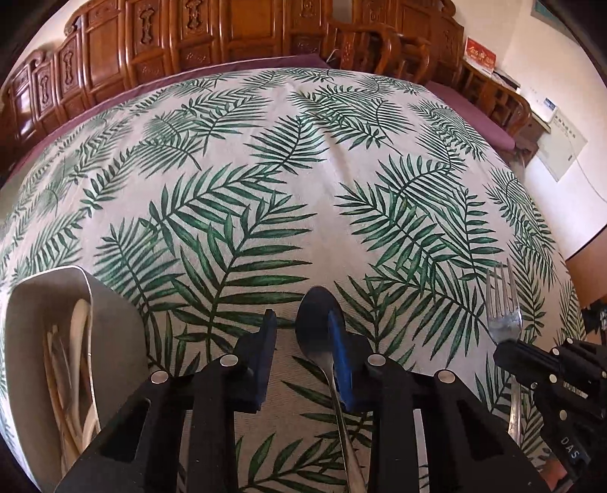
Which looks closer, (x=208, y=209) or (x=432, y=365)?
(x=432, y=365)

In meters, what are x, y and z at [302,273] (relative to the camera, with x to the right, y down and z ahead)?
(0.000, 0.010, 0.147)

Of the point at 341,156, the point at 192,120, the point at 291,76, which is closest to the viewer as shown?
the point at 341,156

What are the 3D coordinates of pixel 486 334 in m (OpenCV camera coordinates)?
(0.143, 0.060, 0.134)

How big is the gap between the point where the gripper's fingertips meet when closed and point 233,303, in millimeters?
42

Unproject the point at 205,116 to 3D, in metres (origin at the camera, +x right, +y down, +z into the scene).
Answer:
(-0.122, -0.177, 0.234)

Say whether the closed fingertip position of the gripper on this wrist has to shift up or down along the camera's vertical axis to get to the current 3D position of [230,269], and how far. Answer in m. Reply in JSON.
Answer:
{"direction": "up", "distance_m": 0.028}

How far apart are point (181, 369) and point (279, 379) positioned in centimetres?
5.8

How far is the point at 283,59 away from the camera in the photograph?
68.6 cm

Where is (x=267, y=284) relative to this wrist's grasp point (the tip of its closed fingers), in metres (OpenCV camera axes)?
(-0.022, -0.018, 0.011)

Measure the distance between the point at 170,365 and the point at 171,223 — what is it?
10.4cm

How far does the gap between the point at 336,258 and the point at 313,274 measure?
0.02 m

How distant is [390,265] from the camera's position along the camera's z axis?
0.15 metres

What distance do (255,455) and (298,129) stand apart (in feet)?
0.93

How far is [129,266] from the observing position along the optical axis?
138mm

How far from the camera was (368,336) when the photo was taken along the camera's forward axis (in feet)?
0.43

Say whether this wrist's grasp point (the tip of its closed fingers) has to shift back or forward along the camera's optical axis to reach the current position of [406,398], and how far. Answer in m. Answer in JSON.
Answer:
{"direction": "back", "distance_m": 0.074}

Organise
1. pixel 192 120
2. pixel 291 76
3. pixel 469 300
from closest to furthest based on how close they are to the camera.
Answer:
pixel 469 300 < pixel 192 120 < pixel 291 76

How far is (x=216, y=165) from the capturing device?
190mm

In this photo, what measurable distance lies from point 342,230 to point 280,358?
0.317ft

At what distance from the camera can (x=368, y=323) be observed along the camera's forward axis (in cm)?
13.5

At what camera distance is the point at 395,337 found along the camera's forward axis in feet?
0.43

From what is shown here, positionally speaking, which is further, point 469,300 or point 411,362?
point 469,300

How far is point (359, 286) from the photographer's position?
0.480 ft

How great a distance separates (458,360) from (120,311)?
0.21m

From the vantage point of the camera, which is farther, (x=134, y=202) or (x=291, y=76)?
(x=291, y=76)

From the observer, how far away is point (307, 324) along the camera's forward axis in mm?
127
